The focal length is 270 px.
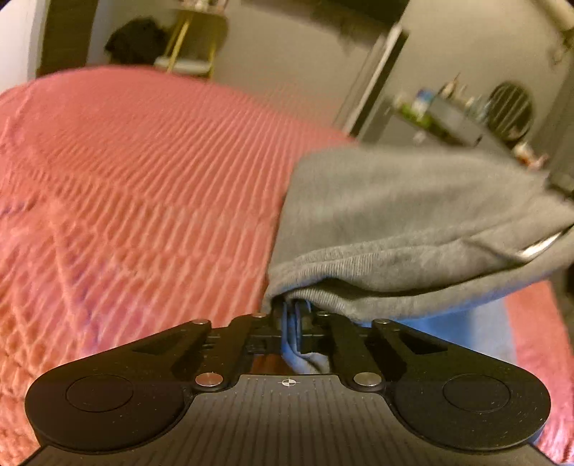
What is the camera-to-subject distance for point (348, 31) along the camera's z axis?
1410mm

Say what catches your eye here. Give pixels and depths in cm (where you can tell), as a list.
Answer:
- yellow-legged side table (190, 43): 150.6 cm
- dresser (448, 122): 130.3 cm
- white drawstring (538, 245)
- red ribbed bedspread (143, 185): 28.0 cm
- round mirror (511, 111)

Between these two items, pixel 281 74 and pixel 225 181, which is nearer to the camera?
pixel 225 181

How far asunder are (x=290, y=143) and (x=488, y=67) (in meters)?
1.856

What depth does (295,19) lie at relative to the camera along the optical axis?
1410 millimetres

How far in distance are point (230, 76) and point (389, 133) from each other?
120.0cm

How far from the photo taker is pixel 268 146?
0.450 m

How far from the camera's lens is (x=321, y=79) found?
1.654 metres

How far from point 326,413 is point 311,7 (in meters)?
2.056

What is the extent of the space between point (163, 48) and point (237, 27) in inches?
21.47

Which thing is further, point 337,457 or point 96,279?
point 96,279

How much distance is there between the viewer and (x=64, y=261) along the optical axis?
0.174 m

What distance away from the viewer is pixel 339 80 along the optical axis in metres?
1.637

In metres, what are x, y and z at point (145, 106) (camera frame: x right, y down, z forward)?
(-0.264, -0.246, 0.416)

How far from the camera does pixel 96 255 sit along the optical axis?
195mm

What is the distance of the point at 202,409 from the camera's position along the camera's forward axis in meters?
0.052

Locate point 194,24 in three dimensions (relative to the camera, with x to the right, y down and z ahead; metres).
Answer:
(-0.654, -1.514, 1.403)

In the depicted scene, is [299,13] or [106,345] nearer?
[106,345]
